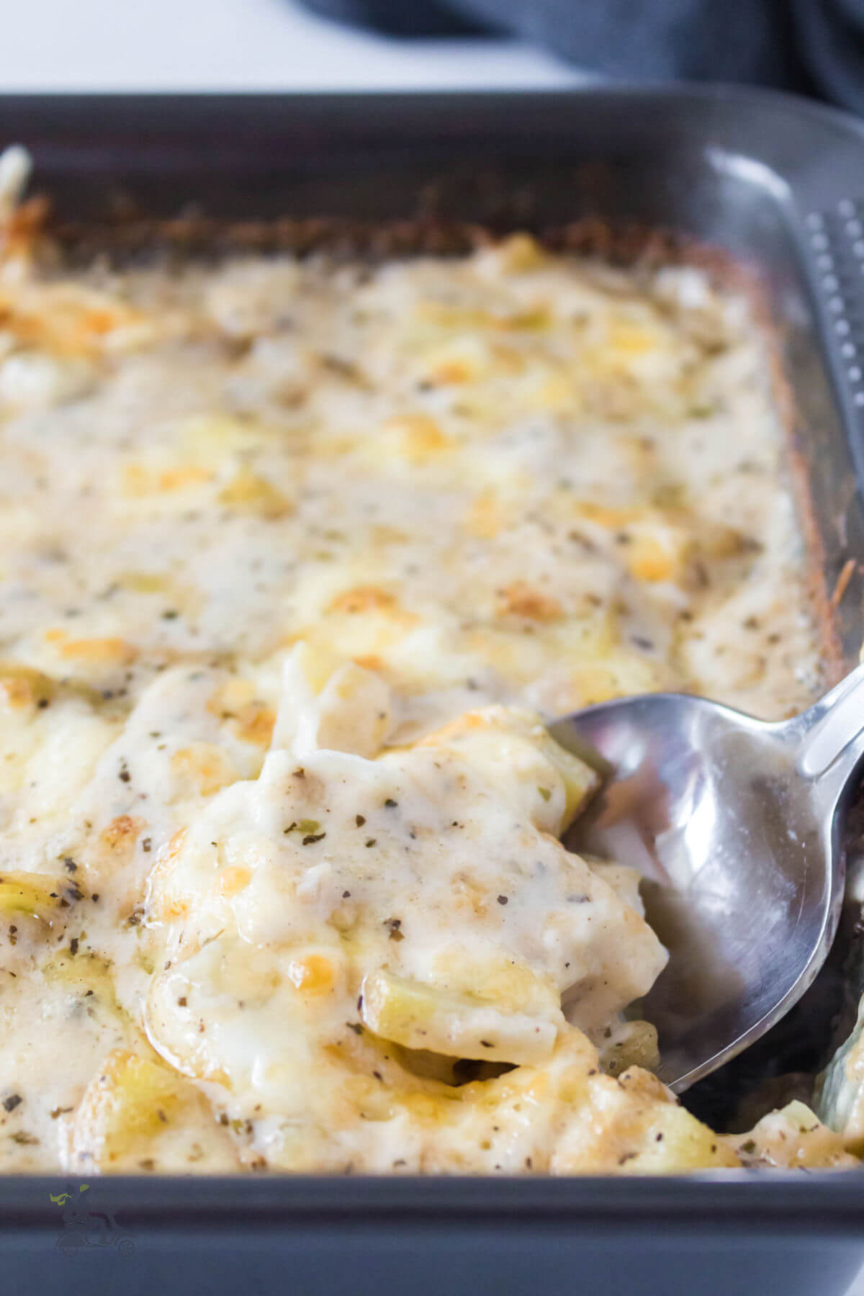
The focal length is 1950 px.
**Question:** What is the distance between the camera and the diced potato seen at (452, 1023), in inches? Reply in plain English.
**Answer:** The diced potato seen at (452, 1023) appears at a camera distance of 11.8 in.

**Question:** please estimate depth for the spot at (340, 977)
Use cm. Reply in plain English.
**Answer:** The camera is separated from the spot at (340, 977) by 30.7 cm.

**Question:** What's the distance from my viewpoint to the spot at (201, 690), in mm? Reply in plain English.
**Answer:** From where the picture was taken, the spot at (201, 690) is about 371 mm away.

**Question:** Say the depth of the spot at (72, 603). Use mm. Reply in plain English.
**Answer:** From where the picture was taken, the spot at (72, 603) is about 399 mm away.

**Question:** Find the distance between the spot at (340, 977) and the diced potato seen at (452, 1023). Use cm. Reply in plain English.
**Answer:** The distance of the spot at (340, 977) from the diced potato seen at (452, 1023) is about 2.0 cm.

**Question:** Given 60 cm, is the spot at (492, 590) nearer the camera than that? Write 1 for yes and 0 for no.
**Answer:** 1

